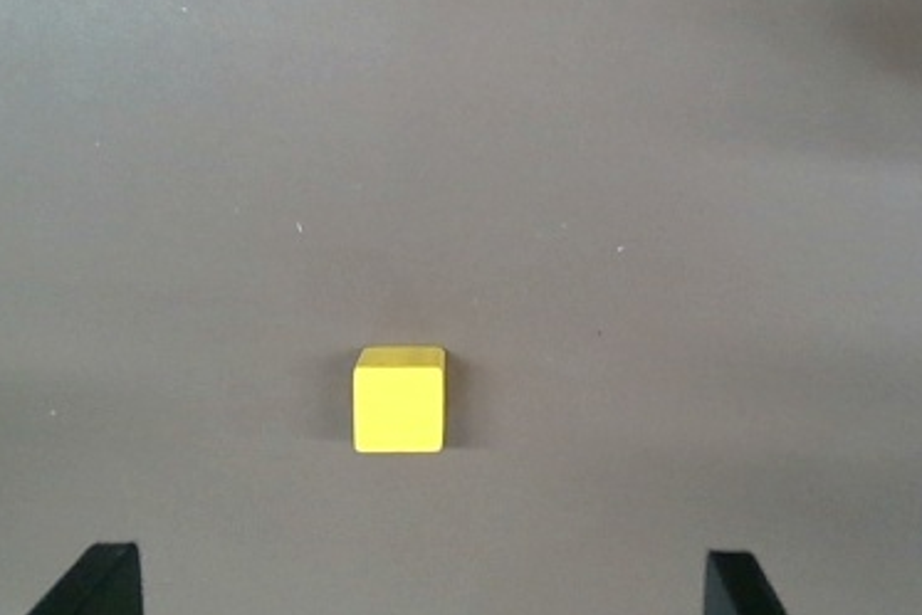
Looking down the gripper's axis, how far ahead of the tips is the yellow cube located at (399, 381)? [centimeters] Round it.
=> 36cm forward.
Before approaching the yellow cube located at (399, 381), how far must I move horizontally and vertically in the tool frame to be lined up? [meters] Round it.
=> Shift 0.04m left and 0.07m down.
